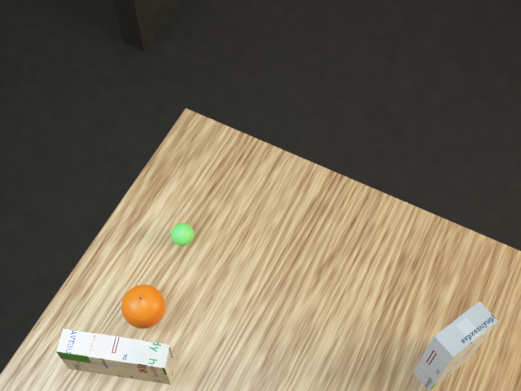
Estimate depth: the ball at (182,234). Use m. Digits only.
1.29
What's the camera depth reading for the box at (454,345)? Use m. Digits only.
1.05
Depth reading at the point at (80,25)? Use m. Digits only.
2.74
